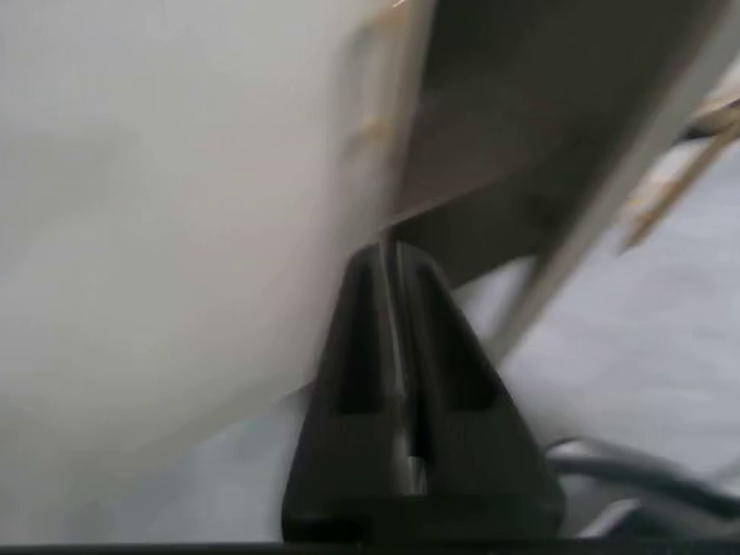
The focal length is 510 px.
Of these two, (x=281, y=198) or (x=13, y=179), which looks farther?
(x=281, y=198)

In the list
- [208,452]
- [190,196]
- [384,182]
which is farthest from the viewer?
[208,452]

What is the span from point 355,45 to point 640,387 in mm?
881

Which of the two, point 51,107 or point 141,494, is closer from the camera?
point 51,107

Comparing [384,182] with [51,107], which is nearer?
[51,107]

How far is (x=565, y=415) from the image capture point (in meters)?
0.92

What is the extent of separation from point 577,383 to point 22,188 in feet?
3.03

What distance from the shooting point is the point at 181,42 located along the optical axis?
12.67 inches

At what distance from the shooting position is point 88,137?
332 millimetres

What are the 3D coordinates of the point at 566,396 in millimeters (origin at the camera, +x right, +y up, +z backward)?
(364, -221, -936)

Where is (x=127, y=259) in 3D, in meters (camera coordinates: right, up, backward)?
(-0.215, 0.016, -0.438)

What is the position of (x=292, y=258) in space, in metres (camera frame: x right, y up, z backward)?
(-0.089, 0.022, -0.576)

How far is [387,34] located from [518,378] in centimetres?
70.5

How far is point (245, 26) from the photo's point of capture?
34.0cm

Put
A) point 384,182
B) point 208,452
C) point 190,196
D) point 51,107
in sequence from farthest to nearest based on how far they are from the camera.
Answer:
1. point 208,452
2. point 384,182
3. point 190,196
4. point 51,107

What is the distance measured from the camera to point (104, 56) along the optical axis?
0.30 m

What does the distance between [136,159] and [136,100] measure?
0.05m

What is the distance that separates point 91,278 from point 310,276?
26.0cm

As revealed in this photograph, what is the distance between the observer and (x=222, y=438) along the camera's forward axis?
0.79m

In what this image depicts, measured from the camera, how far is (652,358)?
1.02 m

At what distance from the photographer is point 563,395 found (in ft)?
3.07

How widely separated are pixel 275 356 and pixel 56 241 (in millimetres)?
396

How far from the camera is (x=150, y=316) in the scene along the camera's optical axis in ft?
1.70
